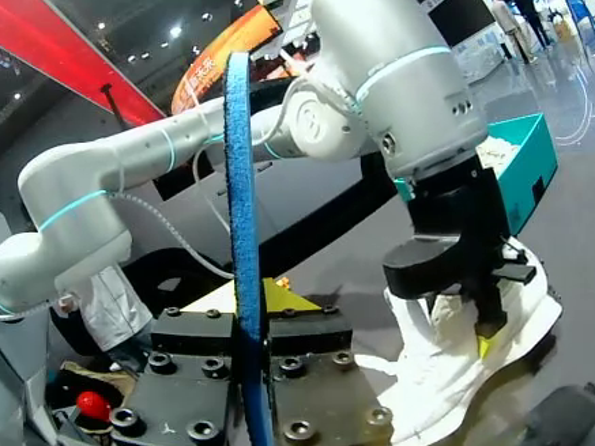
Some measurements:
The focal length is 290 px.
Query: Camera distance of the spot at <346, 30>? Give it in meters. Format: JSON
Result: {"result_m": 0.190}
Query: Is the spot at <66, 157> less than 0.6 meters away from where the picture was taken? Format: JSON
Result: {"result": true}
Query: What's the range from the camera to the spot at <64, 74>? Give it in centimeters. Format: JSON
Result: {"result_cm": 375.1}
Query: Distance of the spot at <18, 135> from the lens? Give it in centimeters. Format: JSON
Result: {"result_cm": 408.8}
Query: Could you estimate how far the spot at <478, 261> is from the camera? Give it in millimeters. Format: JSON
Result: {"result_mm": 188}
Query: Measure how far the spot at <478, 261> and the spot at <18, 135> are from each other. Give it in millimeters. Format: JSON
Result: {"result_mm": 7826}
